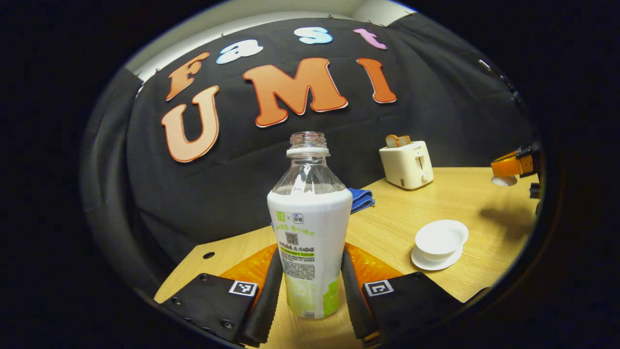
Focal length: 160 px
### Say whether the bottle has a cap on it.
No, it's uncapped.

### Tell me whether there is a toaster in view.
Yes, there is.

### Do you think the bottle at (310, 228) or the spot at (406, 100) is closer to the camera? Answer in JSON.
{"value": "bottle at (310, 228)"}

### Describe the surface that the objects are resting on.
The objects are on a light brown wooden table.

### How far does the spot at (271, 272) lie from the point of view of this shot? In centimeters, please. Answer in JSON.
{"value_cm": 8.4}

